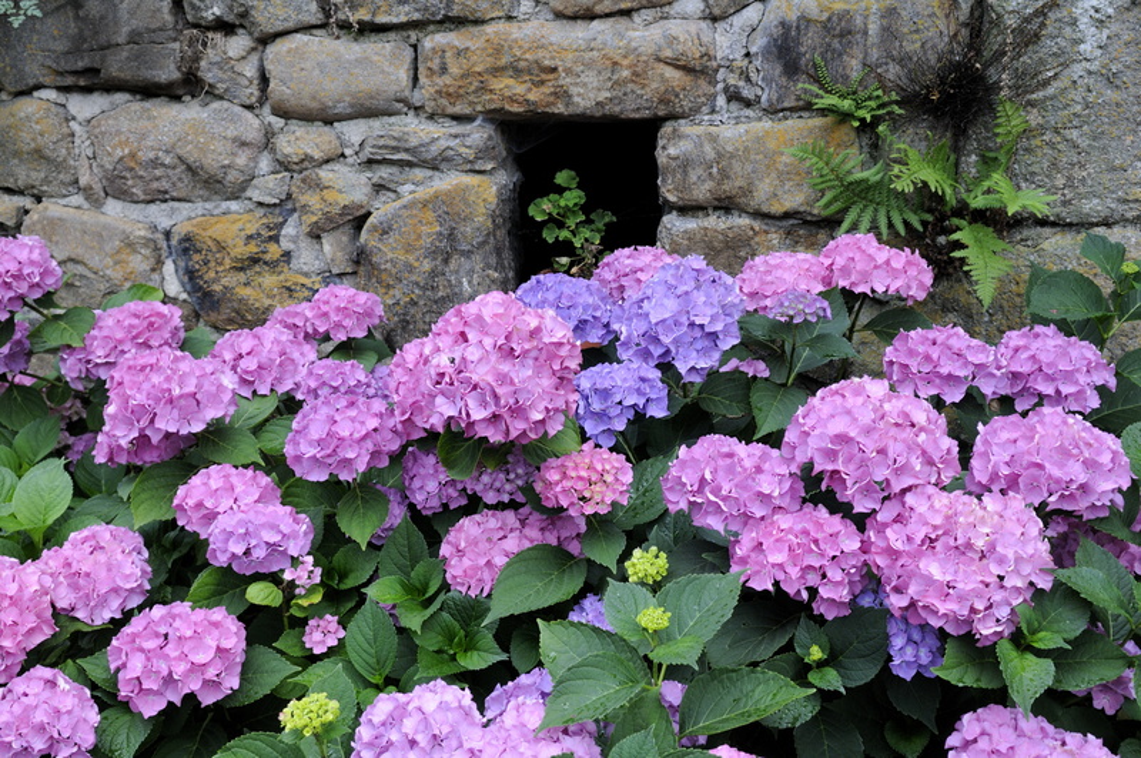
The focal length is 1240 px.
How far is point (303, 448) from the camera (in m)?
1.49
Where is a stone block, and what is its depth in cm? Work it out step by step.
Pixel: (571, 70)
Edges: (420, 70), (716, 67)
Size in pixels = sqrt((716 - 420)**2 + (70 - 67)**2) = 296 px
True size ~ 46.3 cm
Distance = focal length * true size / size in pixels = 1240 * 46.3 / 296 = 194.0 cm
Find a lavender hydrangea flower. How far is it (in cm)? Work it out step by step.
Pixel: (1046, 370)
Edges: (980, 371), (1116, 379)
Size in pixels = sqrt((1116 - 980)**2 + (379 - 371)**2) = 136 px
True size ~ 16.4 cm
Distance = focal length * true size / size in pixels = 1240 * 16.4 / 136 = 149.5 cm
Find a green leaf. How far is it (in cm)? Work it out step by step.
Pixel: (733, 698)
Edges: (679, 714), (810, 690)
Size in pixels = sqrt((810 - 679)**2 + (714 - 690)**2) = 133 px
True size ~ 12.7 cm
Distance = focal length * true size / size in pixels = 1240 * 12.7 / 133 = 118.4 cm
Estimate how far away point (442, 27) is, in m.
1.98
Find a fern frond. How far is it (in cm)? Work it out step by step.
Pixel: (981, 257)
Edges: (962, 219), (993, 299)
Size in pixels = sqrt((993 - 962)**2 + (299 - 219)**2) = 86 px
True size ~ 12.3 cm
Distance = focal length * true size / size in pixels = 1240 * 12.3 / 86 = 177.3 cm
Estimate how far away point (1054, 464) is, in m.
1.29
